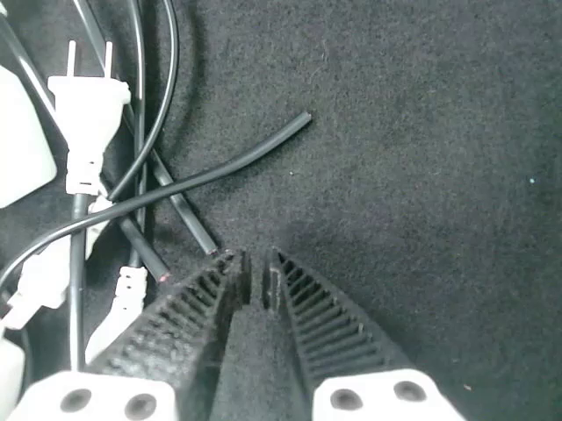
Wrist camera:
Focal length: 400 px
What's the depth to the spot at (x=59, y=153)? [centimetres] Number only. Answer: 15.3
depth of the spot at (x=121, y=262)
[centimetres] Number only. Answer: 14.6
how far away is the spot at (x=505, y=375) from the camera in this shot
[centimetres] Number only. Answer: 12.3
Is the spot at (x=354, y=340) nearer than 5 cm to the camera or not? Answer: no
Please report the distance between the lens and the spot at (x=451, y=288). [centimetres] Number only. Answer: 12.8
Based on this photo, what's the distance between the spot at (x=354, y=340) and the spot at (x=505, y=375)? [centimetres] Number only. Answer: 6.7
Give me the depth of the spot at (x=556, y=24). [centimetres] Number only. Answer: 12.8
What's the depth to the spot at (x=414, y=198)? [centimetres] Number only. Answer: 13.2
